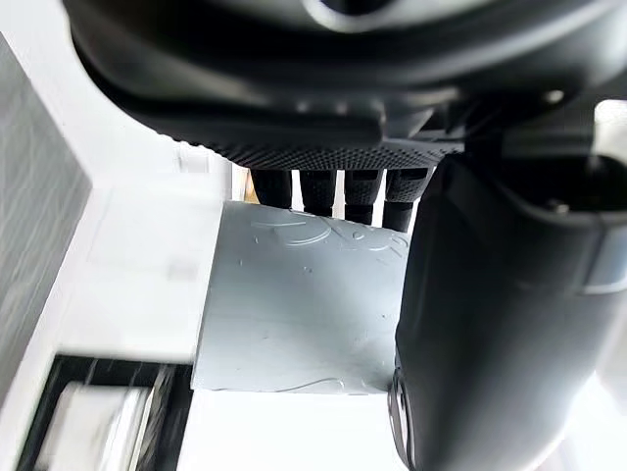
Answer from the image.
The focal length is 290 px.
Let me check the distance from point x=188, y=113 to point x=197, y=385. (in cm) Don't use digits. eight centimetres
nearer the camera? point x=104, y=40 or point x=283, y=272 point x=104, y=40
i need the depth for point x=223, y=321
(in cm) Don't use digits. nine centimetres
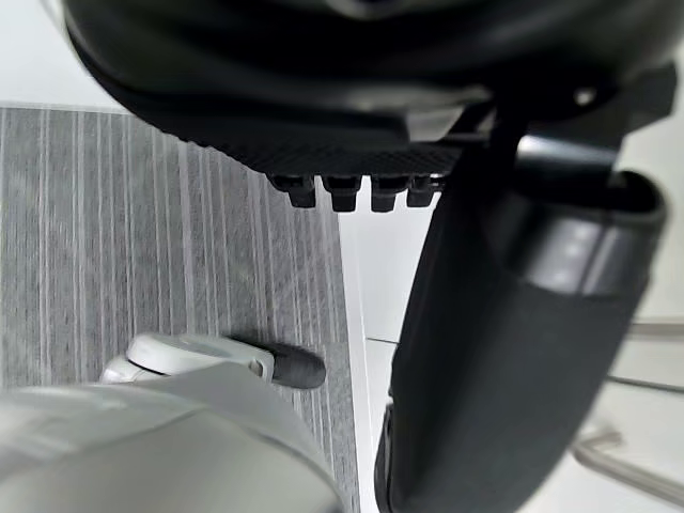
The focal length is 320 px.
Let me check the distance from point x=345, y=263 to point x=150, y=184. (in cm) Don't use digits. thirty-eight centimetres
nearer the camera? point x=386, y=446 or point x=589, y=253 point x=589, y=253
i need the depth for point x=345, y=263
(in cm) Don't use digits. sixty-five centimetres
